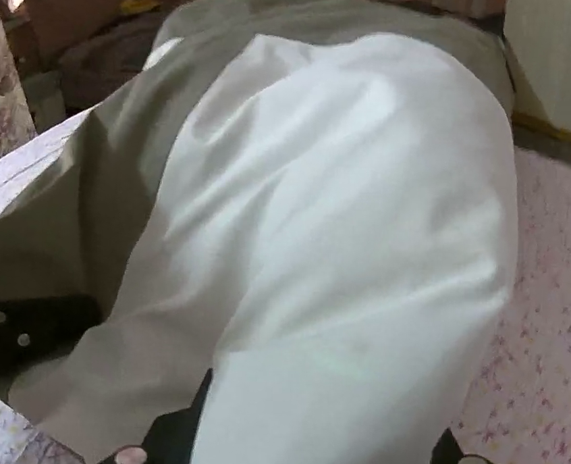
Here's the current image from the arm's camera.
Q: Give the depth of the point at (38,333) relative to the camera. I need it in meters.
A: 0.130 meters
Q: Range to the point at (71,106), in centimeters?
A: 203.4 centimeters
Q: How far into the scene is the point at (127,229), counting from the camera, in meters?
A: 0.170 meters
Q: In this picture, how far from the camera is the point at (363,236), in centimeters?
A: 9.7 centimeters
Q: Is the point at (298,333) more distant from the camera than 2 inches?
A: yep
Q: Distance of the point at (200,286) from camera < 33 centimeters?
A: yep
